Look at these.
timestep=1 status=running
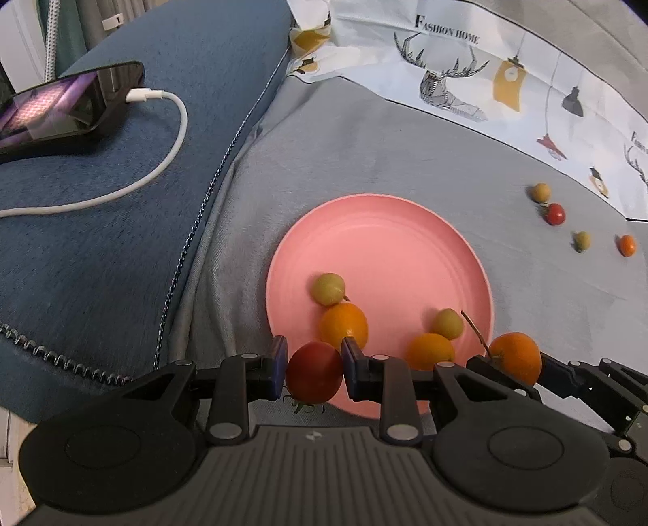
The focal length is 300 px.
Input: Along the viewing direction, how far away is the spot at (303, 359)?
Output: around 13.0cm
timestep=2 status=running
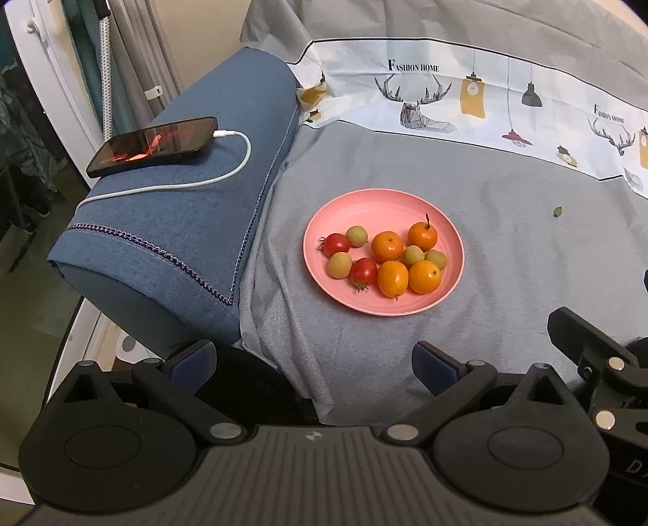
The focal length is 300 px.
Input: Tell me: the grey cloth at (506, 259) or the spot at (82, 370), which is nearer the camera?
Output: the spot at (82, 370)
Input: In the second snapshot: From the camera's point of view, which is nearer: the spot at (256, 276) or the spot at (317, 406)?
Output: the spot at (317, 406)
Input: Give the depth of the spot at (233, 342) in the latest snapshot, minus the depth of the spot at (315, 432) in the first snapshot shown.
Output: 24.9cm
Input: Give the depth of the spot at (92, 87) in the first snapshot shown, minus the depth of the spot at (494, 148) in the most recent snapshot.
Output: -37.8cm
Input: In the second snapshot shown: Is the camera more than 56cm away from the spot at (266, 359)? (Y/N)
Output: N
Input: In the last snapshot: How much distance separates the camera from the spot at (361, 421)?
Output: around 27.6cm
